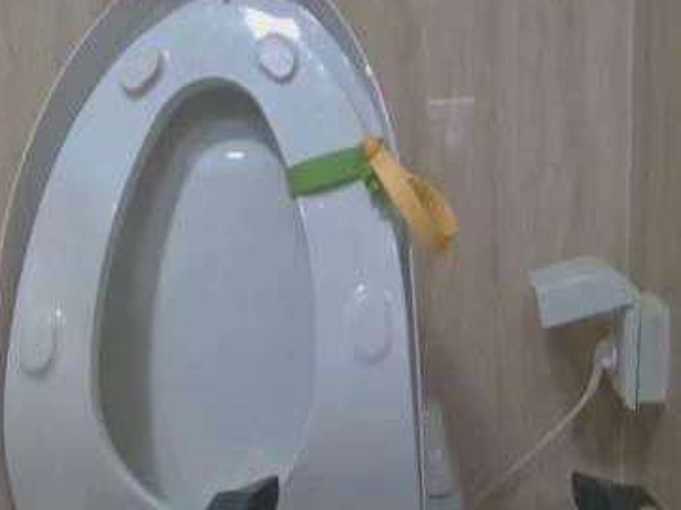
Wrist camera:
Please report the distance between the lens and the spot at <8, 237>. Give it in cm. Approximately 57.8 cm.
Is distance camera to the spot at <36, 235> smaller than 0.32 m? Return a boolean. false
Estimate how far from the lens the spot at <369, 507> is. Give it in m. Somewhere near 0.513 m.
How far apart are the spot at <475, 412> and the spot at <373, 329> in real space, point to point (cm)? That's roughly 41.0 cm.
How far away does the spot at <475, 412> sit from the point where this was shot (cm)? Maybe 86.1 cm.
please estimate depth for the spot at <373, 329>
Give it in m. Approximately 0.509 m.
